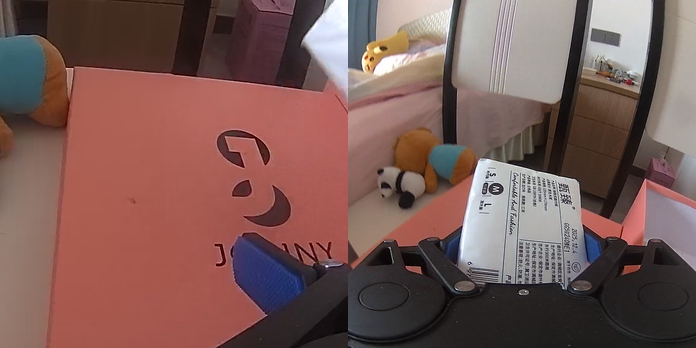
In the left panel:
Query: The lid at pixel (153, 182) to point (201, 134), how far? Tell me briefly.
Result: roughly 7.8 centimetres
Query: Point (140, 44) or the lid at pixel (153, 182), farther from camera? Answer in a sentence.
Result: Point (140, 44) is the more distant one.
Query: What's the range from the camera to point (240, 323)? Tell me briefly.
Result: Roughly 26.4 centimetres.
